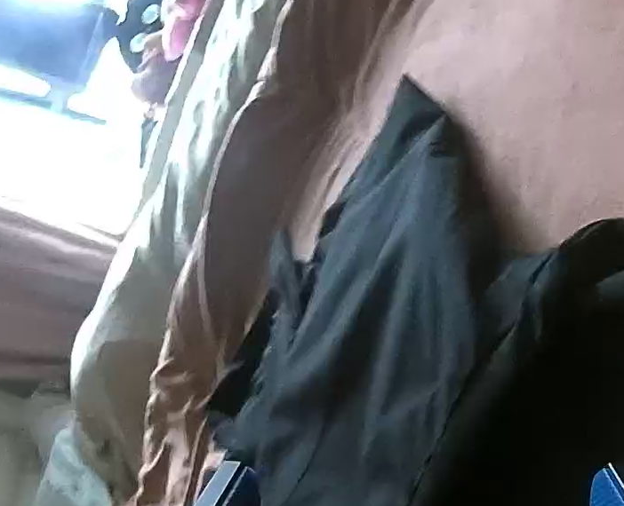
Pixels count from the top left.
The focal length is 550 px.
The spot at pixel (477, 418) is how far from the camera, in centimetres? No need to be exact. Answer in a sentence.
In camera coordinates, the spot at pixel (477, 418) has a depth of 18 cm.
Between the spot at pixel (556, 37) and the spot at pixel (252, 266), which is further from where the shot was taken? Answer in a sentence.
Depth comparison of the spot at pixel (252, 266) and the spot at pixel (556, 37): the farther is the spot at pixel (252, 266).
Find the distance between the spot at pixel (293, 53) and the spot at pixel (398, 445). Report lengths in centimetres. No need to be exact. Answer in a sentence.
distance from the spot at pixel (293, 53) to the spot at pixel (398, 445) is roughly 45 cm
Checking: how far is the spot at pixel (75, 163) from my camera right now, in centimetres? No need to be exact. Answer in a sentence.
From the viewpoint of this photo, the spot at pixel (75, 163) is 194 cm away.
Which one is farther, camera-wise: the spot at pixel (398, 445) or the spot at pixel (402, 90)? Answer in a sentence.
In terms of distance to the camera, between the spot at pixel (398, 445) and the spot at pixel (402, 90) the larger belongs to the spot at pixel (402, 90).
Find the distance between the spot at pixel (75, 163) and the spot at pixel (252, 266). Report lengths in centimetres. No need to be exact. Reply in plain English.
Straight-line distance, the spot at pixel (75, 163) to the spot at pixel (252, 266): 155 cm.
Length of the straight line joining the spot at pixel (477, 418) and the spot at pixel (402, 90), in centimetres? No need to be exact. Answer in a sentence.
From the spot at pixel (477, 418) to the spot at pixel (402, 90) it is 27 cm.
